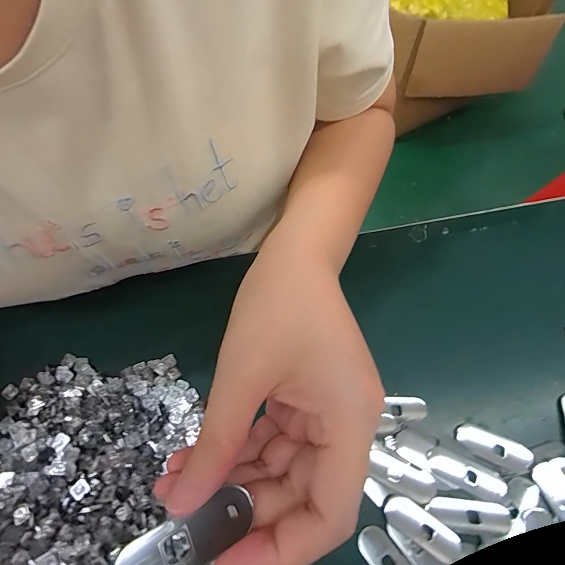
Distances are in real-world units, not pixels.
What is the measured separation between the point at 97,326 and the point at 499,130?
4.941ft

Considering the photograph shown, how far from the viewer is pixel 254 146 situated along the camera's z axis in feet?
0.674

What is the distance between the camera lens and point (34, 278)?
221 millimetres

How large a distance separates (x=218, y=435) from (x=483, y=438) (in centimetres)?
21.7

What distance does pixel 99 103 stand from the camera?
161mm

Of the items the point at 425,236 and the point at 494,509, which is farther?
the point at 425,236

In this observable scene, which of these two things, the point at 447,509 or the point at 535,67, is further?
the point at 535,67

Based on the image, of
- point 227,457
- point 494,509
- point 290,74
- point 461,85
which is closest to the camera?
point 227,457

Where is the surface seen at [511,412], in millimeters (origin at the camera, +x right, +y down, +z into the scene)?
(171, 97, 264)

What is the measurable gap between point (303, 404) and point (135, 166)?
14.5 cm

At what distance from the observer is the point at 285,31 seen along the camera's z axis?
174mm

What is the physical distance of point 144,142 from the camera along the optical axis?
17.7 centimetres

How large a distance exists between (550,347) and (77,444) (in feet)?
1.193

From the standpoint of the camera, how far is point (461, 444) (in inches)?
10.02

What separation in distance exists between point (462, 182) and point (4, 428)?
1.411m

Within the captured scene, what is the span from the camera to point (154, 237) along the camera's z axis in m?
0.221

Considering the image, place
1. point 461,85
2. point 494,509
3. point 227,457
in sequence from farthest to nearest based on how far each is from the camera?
point 461,85 > point 494,509 > point 227,457

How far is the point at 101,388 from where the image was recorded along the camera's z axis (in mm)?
269

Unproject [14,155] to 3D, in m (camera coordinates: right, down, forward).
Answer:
(-0.126, -0.060, 0.167)

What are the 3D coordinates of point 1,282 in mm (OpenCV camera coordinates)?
(-164, 0, 207)

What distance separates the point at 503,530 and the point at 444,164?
4.291ft

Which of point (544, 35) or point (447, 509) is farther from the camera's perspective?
point (544, 35)

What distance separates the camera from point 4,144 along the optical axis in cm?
16.2
